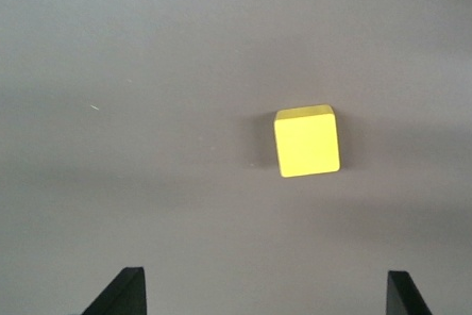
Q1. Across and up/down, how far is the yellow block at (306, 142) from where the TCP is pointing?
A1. Right: 2.0 centimeters, up: 3.0 centimeters.

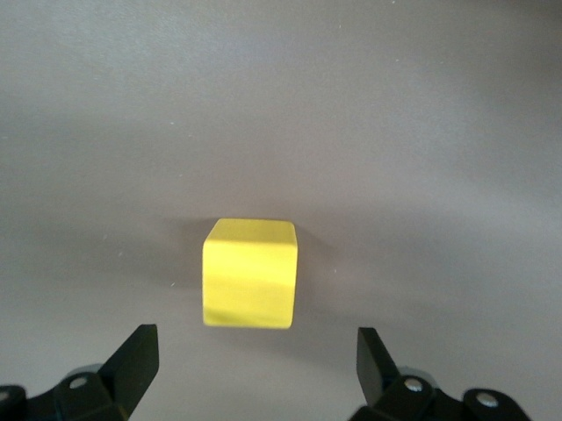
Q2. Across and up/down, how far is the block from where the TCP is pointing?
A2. Left: 0.6 centimeters, up: 2.6 centimeters.

